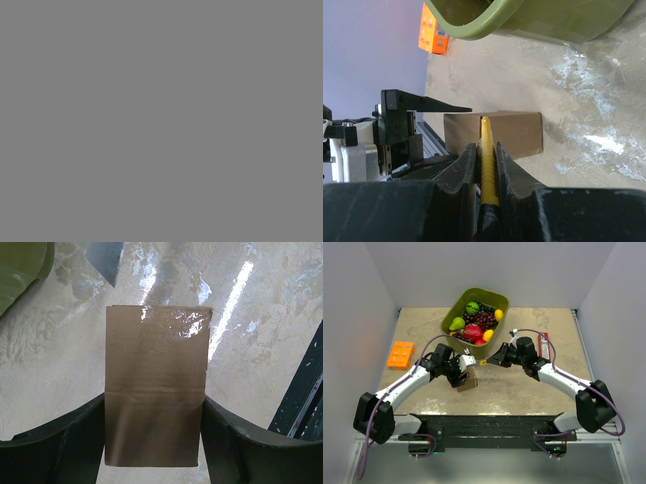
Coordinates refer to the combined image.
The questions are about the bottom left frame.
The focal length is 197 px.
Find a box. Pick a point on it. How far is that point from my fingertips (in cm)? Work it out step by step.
Where the fingertips would meet: pixel (153, 397), depth ≈ 14.8 cm
Box: pixel (156, 383), depth ≈ 11.9 cm
Forward = object depth − fingertip depth = 11.9 − 14.8 = -2.9 cm
Right of the fingertips ≈ 0.3 cm
Down from the fingertips ≈ -1.3 cm
Straight-line distance = √(forward² + right² + down²) = √((-2.9)² + 0.3² + (-1.3)²) = 3.2 cm
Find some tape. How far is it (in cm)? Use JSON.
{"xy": [184, 325], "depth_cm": 11.5}
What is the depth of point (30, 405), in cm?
23.5
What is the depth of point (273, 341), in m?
0.23
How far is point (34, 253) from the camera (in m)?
0.17
